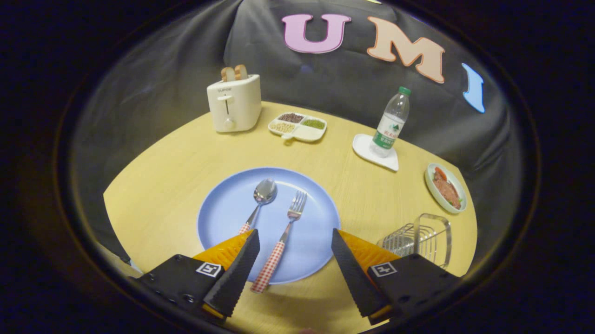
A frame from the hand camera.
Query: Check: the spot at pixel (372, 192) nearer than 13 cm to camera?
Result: No.
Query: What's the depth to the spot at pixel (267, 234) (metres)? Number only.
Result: 0.204
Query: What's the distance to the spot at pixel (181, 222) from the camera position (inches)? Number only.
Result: 7.7
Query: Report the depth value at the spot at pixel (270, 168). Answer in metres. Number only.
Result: 0.271
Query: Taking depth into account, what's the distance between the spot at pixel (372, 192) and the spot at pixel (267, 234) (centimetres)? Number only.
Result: 22.4
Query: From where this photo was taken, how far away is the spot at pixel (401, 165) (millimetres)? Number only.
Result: 372
